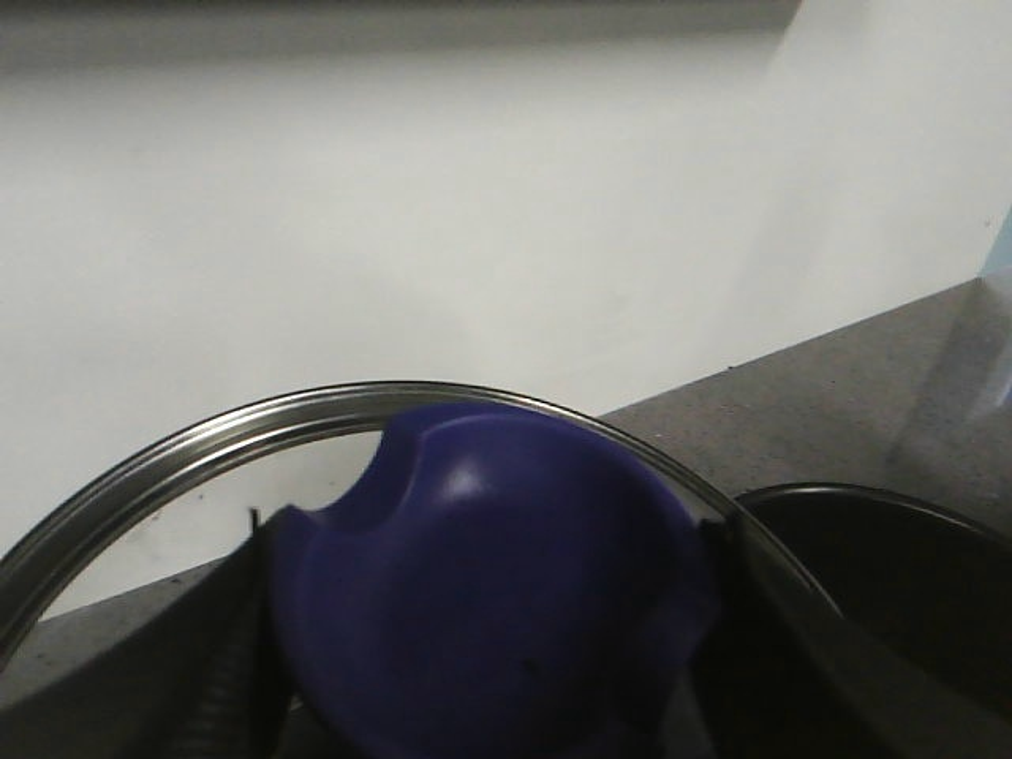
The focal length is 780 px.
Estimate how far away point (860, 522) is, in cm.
31.1
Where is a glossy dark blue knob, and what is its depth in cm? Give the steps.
Pixel: (503, 596)
Edge pixels: (272, 581), (712, 581)
Size in the image = 712 - 272 = 440 px
Actual size ~ 5.5 cm
Depth = focal length * actual size / size in the image = 780 * 5.5 / 440 = 9.8 cm
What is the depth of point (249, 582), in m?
0.09
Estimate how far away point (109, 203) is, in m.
0.29
